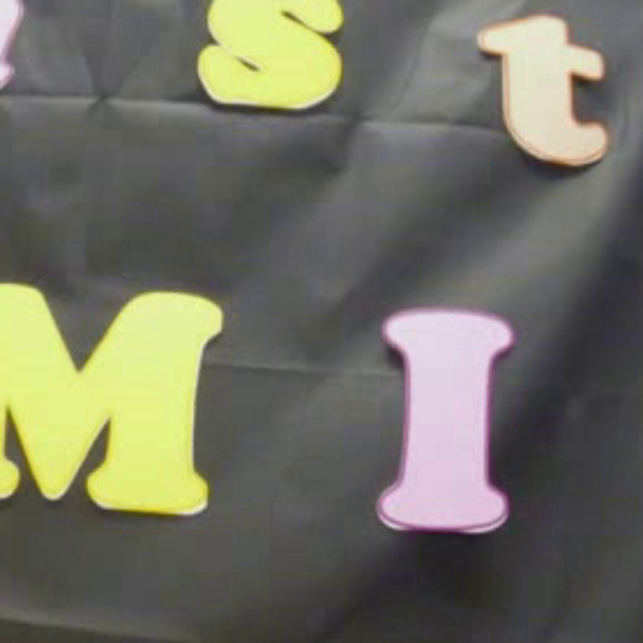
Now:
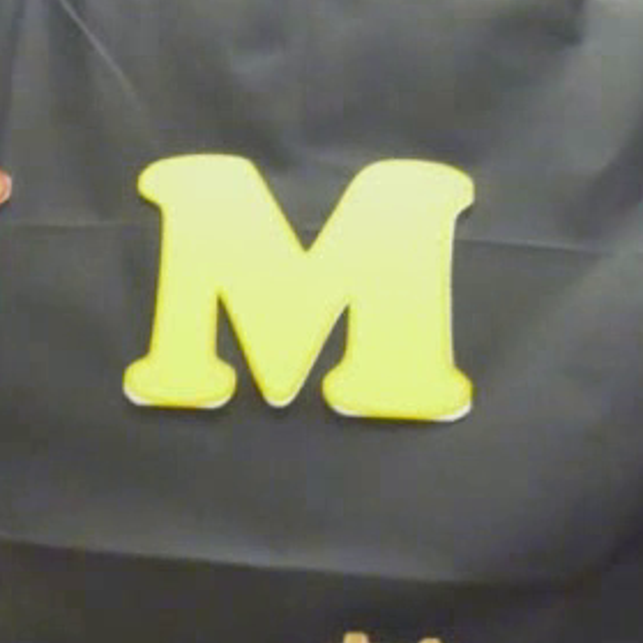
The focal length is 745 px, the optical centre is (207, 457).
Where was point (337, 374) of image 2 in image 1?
[98, 475]
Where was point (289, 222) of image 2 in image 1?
[66, 346]
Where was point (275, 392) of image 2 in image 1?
[49, 488]
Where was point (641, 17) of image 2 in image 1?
[406, 145]
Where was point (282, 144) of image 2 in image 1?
[67, 275]
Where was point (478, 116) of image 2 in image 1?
[236, 249]
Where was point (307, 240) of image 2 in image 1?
[80, 363]
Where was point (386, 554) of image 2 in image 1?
[140, 619]
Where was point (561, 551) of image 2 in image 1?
[278, 619]
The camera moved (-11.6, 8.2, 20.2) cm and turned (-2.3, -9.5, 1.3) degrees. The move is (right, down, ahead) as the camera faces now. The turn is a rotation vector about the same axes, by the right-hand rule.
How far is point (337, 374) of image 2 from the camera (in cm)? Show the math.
In image 1: (98, 475)
Lens distortion: too large to triangulate
Depth by eye ≈ 75.8 cm
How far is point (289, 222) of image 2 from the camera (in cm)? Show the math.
In image 1: (66, 346)
Lens distortion: too large to triangulate
Depth by eye ≈ 76.0 cm
